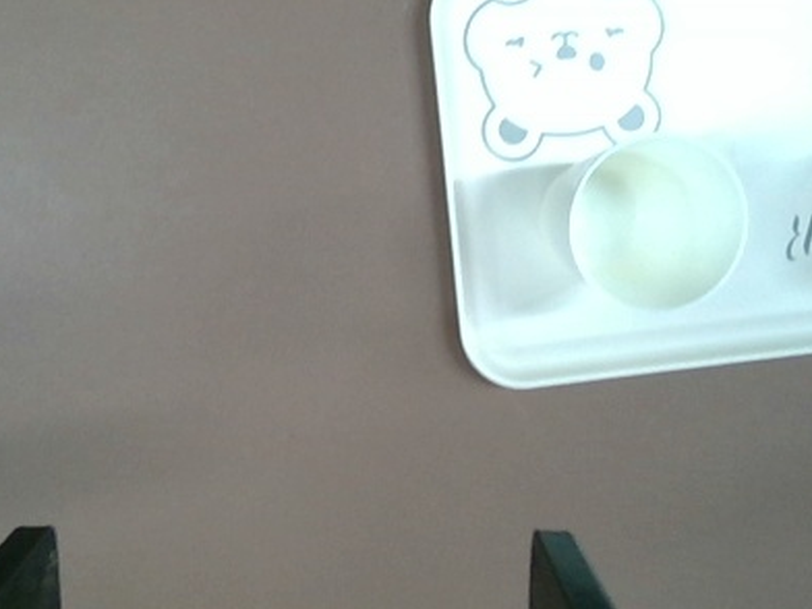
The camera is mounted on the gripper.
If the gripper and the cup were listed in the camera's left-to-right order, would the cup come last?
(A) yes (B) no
(A)

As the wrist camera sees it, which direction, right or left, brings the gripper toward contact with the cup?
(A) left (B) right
(B)

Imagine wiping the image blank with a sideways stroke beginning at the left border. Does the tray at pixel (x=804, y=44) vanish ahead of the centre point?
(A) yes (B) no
(B)

